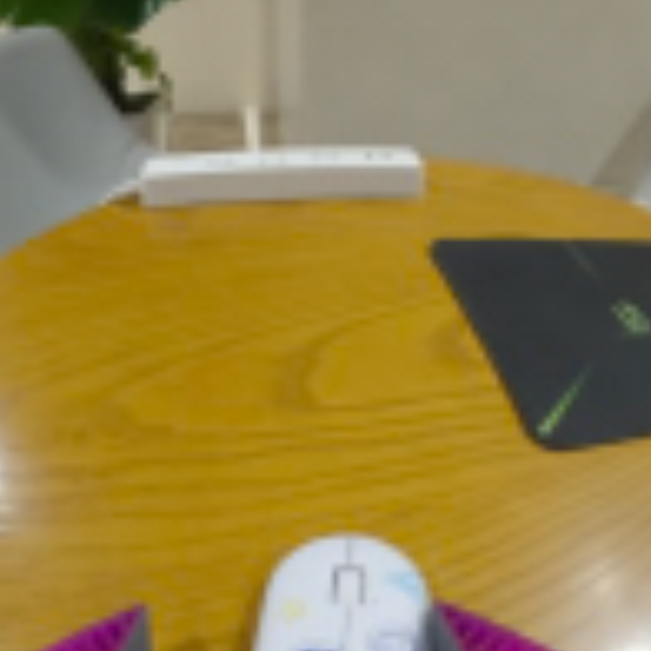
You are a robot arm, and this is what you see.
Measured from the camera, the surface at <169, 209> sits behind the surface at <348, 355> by 15.0 centimetres.
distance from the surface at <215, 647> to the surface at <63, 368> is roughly 18.9 centimetres
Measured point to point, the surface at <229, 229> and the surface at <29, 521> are 27.2 centimetres apart.
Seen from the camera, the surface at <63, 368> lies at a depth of 30.7 centimetres.
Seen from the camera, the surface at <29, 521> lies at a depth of 22.4 centimetres.
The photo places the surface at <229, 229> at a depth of 43.7 centimetres.
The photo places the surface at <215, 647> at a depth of 18.5 centimetres.
